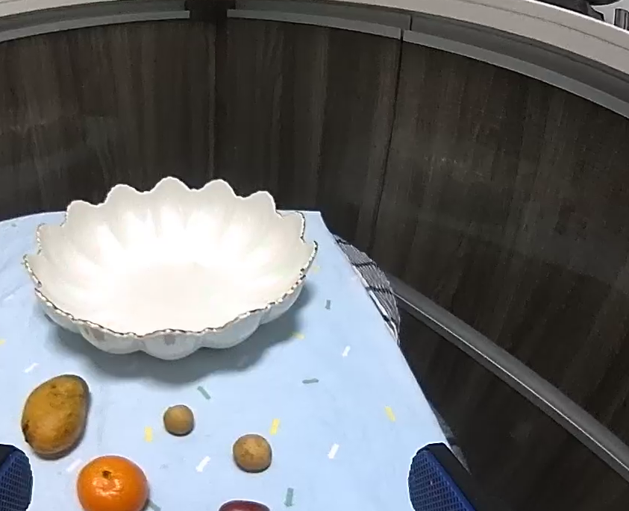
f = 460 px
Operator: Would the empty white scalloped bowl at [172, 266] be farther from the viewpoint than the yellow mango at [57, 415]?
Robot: yes
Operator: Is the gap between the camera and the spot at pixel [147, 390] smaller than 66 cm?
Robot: yes
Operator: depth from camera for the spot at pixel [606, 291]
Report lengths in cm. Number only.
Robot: 41
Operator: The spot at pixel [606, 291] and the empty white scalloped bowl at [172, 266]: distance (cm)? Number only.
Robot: 48
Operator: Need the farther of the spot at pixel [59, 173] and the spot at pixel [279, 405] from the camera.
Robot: spot at pixel [59, 173]
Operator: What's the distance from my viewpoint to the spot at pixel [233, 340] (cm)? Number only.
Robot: 36
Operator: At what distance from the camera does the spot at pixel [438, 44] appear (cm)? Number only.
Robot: 47
